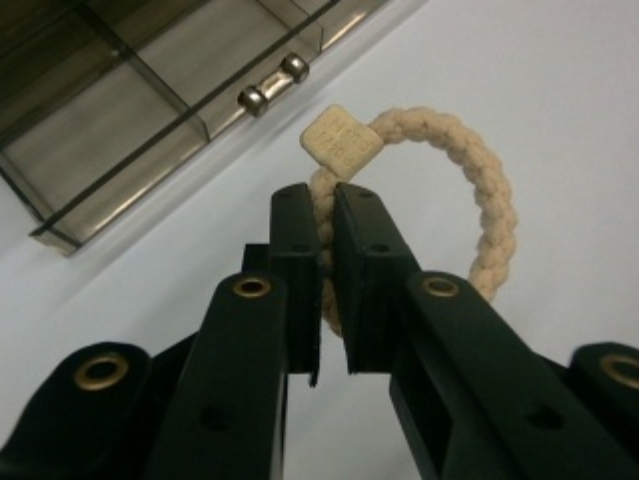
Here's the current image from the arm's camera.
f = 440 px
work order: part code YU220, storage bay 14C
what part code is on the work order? YU220
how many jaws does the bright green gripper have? two, but the gripper is black, not green
Determine whether the surface at (156, 99) is positioned at a distance of less than 14 centimeters from the camera. No
Camera distance of the surface at (372, 197) in centimeters? 10.2
Tell me the distance between the camera and the square cream tag at (342, 143). Report lengths in centimeters. 9.8
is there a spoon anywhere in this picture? no, there's no spoon in view.
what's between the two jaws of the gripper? part of a cream braided loop
